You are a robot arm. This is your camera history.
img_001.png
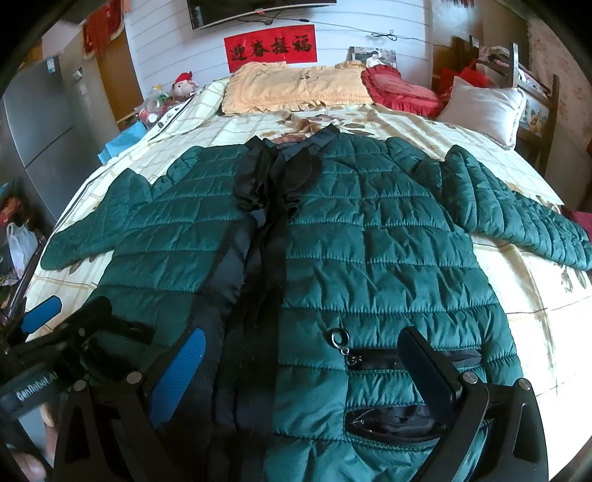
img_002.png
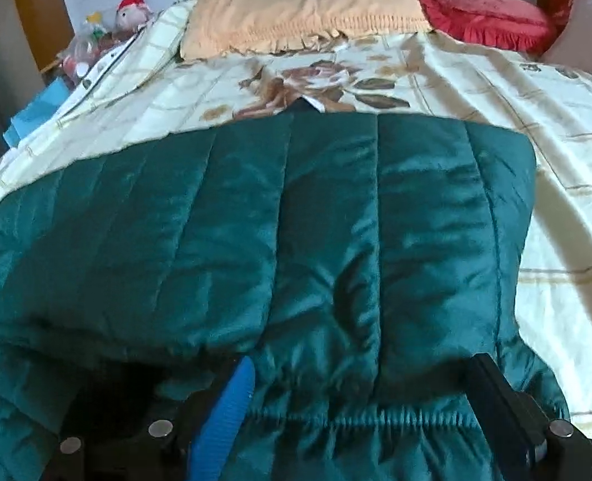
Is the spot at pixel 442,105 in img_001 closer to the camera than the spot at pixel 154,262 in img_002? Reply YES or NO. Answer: NO.
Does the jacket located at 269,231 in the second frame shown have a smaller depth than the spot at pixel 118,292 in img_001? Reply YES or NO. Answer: YES.
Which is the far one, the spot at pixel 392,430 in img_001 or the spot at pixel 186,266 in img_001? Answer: The spot at pixel 186,266 in img_001.
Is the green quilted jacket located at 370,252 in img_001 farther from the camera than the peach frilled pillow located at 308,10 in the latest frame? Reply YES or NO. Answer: NO.
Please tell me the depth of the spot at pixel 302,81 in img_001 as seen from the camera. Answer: 0.759 metres.
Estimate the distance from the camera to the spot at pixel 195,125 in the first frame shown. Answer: 0.765 metres.
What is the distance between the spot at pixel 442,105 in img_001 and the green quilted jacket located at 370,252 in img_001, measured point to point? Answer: 1.008 metres.
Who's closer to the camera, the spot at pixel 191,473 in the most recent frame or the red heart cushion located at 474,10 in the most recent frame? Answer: The spot at pixel 191,473 in the most recent frame.
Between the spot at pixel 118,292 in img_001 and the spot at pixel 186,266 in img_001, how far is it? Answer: 0.096 metres.
